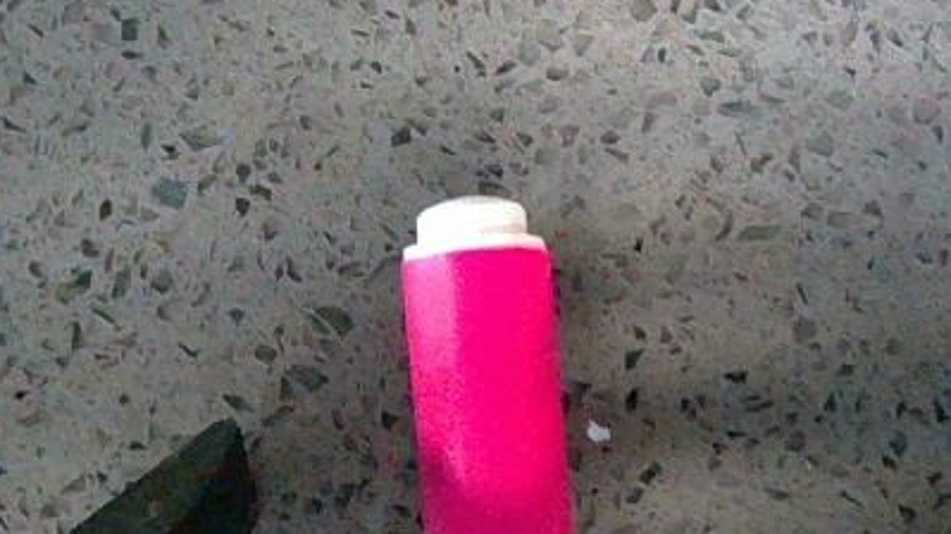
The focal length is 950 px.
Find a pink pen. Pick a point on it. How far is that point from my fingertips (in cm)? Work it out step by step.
Where the fingertips would meet: pixel (616, 456), depth: about 10.0 cm
Pink pen: pixel (480, 313), depth: about 9.3 cm
Ahead = object depth - fingertip depth = 9.3 - 10.0 = -0.7 cm
Right of the fingertips: about -1.4 cm
Down from the fingertips: about -1.6 cm
Distance = sqrt(ahead^2 + right^2 + down^2) = sqrt((-0.7)^2 + (-1.4)^2 + (-1.6)^2) = 2.2 cm
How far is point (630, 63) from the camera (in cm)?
10.9
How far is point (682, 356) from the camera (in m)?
0.106
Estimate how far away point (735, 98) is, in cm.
10.8
